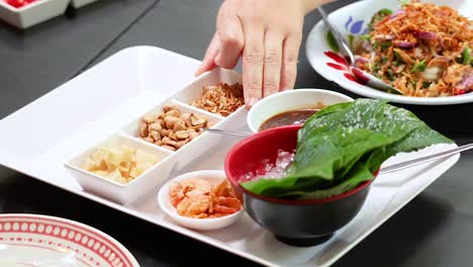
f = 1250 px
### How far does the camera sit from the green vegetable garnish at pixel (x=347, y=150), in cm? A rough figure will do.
87 centimetres

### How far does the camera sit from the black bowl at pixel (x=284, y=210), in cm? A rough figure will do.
89 centimetres

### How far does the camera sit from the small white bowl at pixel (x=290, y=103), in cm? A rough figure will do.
109 centimetres

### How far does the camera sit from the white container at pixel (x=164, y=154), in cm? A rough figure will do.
105 centimetres

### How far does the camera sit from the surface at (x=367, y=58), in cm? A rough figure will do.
125 centimetres

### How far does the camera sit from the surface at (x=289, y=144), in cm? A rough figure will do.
97 centimetres

